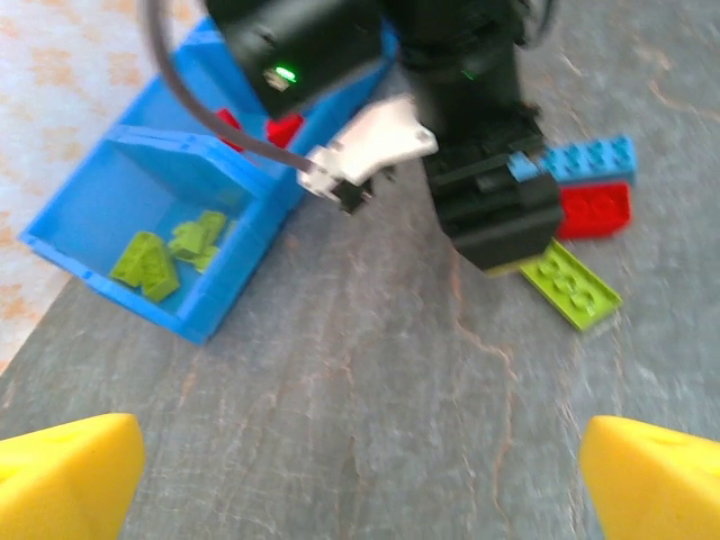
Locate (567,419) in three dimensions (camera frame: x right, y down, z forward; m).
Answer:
(0.130, 0.090, 0.267)

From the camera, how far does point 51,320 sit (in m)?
0.565

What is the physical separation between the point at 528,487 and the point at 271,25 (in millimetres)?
274

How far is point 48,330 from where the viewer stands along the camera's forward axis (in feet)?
1.824

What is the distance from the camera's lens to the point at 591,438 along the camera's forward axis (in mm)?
91

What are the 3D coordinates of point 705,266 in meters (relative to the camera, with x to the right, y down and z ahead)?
(0.222, -0.003, 0.277)

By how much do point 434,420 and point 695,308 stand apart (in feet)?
0.577

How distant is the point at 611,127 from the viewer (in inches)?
14.01

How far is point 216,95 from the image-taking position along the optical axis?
22.88 inches

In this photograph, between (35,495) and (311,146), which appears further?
(311,146)

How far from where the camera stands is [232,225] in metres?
0.490

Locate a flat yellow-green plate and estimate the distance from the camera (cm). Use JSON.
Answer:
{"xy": [570, 288], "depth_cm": 29.6}

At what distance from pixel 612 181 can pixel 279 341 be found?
0.965 ft

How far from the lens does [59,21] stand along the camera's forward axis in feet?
1.862

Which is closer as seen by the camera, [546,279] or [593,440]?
[593,440]

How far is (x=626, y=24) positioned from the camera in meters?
0.404

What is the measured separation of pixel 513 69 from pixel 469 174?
5.4 centimetres

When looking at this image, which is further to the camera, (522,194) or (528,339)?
(528,339)
